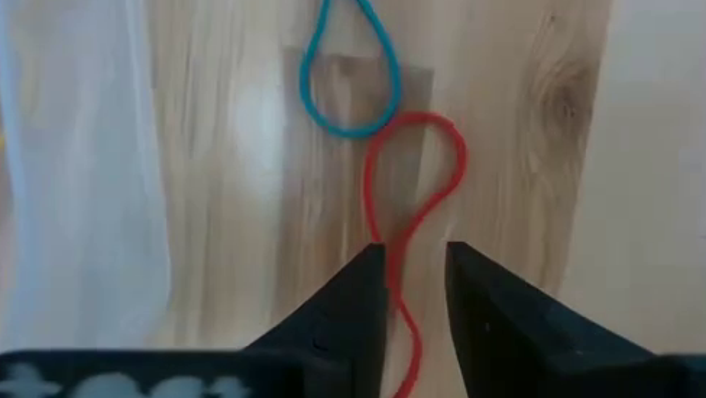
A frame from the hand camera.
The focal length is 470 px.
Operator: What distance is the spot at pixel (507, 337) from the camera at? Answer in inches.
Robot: Around 3 inches.
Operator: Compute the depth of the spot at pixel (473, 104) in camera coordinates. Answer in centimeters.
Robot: The camera is 12 centimeters from the spot at pixel (473, 104).
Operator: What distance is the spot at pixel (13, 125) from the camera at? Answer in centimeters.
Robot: I'd estimate 13 centimeters.
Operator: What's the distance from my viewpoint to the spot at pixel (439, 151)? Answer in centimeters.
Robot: Estimated at 12 centimeters.
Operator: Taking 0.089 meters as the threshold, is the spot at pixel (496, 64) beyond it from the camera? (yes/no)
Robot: yes
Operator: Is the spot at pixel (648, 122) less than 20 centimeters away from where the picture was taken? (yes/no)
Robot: yes
